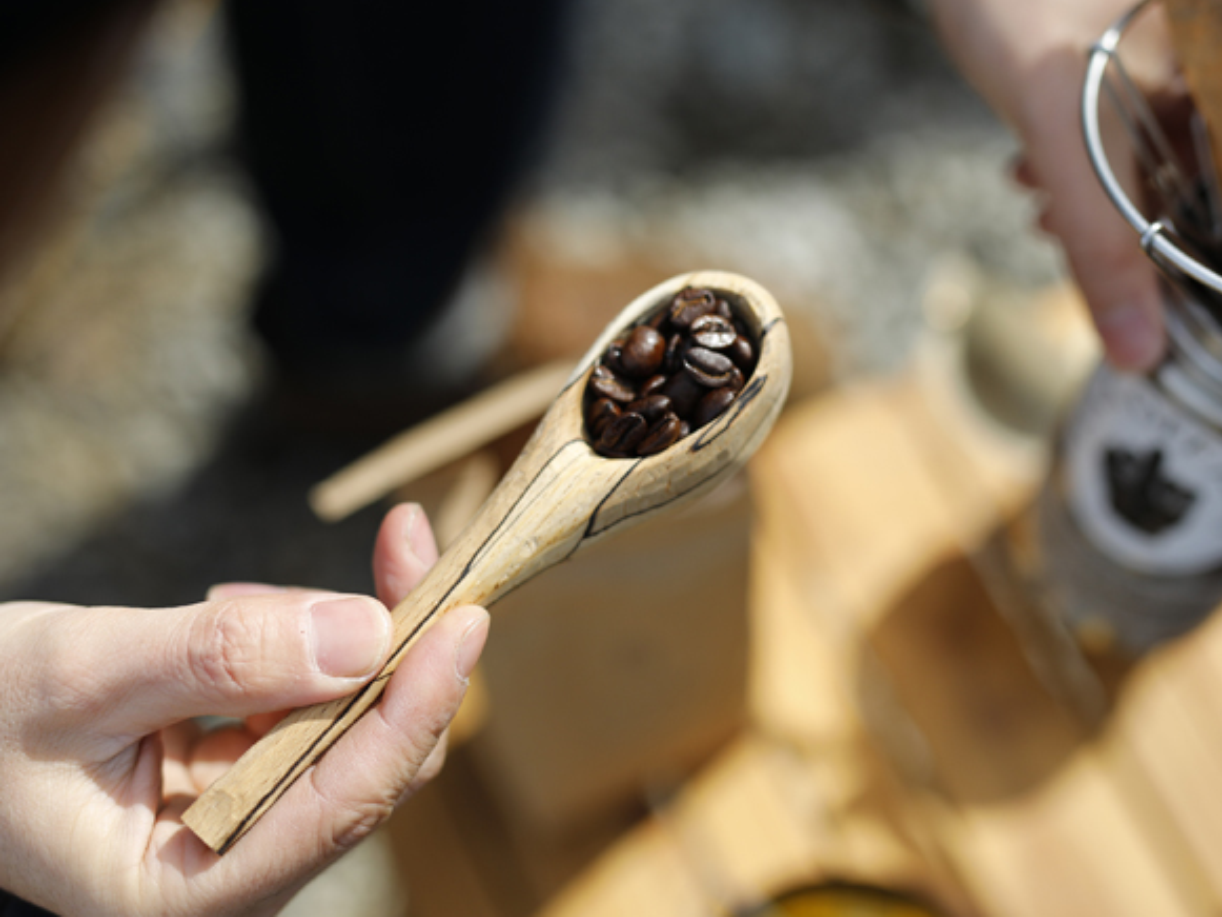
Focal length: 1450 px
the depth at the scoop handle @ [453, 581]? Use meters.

0.260 meters

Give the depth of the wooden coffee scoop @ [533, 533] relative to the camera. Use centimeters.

26.1 centimeters

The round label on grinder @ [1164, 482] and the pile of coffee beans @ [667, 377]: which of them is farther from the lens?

The round label on grinder

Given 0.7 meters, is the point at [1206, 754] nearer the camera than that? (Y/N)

Y

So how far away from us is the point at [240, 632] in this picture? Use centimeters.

25.2 centimeters

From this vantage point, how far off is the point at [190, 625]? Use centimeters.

25.3 centimeters

